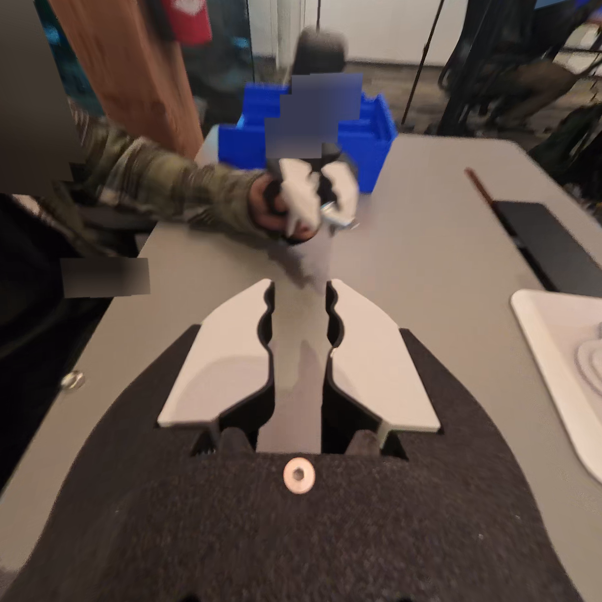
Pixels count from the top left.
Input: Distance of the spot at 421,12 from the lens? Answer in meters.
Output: 3.433
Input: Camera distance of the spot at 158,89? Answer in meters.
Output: 0.594
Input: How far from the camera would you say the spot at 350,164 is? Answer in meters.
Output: 0.265
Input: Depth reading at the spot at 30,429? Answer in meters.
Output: 0.304
